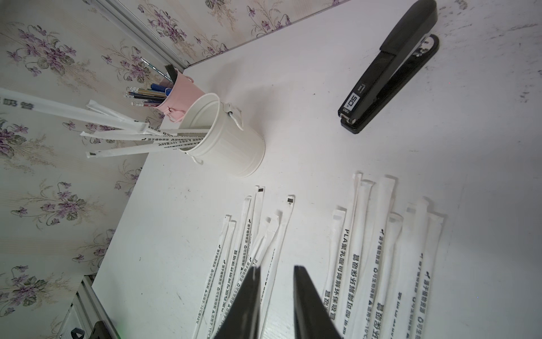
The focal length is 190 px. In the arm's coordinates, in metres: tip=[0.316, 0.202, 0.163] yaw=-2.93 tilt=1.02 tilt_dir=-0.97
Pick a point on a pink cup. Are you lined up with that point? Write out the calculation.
Pink cup: pixel (185, 93)
Where the gripper would land, going straight down: (346, 270)
Offset right in the picture ≈ -0.265 m
Offset up in the picture ≈ 0.313 m
Picture right, in the arm's axes = (cos(yaw), sin(yaw)) = (cos(-2.93), sin(-2.93)) = (-0.978, -0.210)
Picture up, in the arm's axes = (-sin(yaw), cos(yaw)) = (0.210, -0.978)
Move = offset right * picture right + offset up * picture up = -0.265 * (-0.978, -0.210) + 0.313 * (0.210, -0.978) = (0.325, -0.250) m
Target = tip + move = (0.316, 0.202) + (0.325, -0.250) = (0.641, -0.048) m
Distance to move = sqrt(0.325^2 + (-0.250)^2) = 0.410 m
Lined up (within 0.02 m)? 0.410 >= 0.02, so no
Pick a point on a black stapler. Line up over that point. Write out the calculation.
Black stapler: pixel (409, 47)
Where the gripper would land, going straight down: (346, 270)
Offset right in the picture ≈ 0.113 m
Offset up in the picture ≈ 0.217 m
Picture right, in the arm's axes = (cos(yaw), sin(yaw)) = (cos(-2.93), sin(-2.93)) = (-0.978, -0.210)
Picture up, in the arm's axes = (-sin(yaw), cos(yaw)) = (0.210, -0.978)
Move = offset right * picture right + offset up * picture up = 0.113 * (-0.978, -0.210) + 0.217 * (0.210, -0.978) = (-0.065, -0.236) m
Target = tip + move = (0.316, 0.202) + (-0.065, -0.236) = (0.251, -0.034) m
Distance to move = sqrt((-0.065)^2 + (-0.236)^2) = 0.245 m
Already lined up (within 0.02 m)? 0.245 >= 0.02, so no
